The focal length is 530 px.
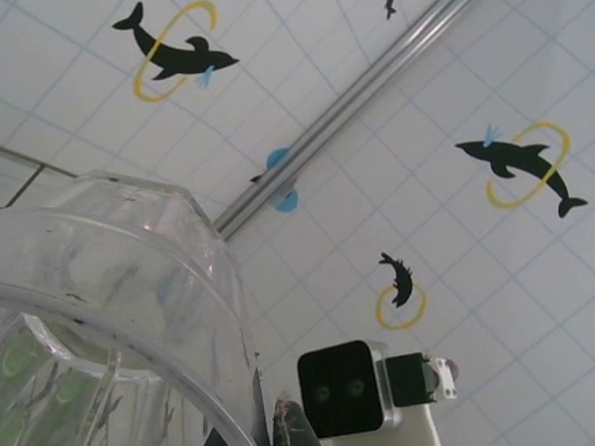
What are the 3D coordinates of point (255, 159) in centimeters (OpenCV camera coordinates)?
(-6.7, -10.0, 84.4)

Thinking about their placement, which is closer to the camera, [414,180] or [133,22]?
[133,22]

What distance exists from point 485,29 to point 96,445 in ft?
2.791

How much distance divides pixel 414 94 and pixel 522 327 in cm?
38.3

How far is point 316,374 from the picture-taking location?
0.248m

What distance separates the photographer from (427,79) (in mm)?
853

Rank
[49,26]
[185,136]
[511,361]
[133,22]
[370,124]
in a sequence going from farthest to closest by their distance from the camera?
[370,124] → [511,361] → [185,136] → [133,22] → [49,26]

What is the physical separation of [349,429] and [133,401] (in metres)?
0.117

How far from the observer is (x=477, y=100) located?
2.697 ft

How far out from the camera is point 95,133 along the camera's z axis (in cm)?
58.9

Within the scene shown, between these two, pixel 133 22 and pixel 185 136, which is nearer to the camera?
pixel 133 22

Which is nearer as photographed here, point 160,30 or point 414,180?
point 160,30

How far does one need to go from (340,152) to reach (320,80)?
13.3cm

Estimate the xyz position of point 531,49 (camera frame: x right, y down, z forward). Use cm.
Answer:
(33.8, -25.0, 80.8)

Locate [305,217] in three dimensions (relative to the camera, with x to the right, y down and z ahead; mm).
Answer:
(12, -8, 887)

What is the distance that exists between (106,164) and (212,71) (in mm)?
171

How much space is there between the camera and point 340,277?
84.9 cm

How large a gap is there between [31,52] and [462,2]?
636 mm

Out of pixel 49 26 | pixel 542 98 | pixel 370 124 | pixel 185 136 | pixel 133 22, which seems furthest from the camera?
pixel 370 124

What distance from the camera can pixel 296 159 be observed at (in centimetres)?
88.3

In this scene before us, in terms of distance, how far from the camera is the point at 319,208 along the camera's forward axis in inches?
34.73

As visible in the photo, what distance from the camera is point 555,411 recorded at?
715 mm

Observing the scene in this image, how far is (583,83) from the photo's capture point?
77.6 cm
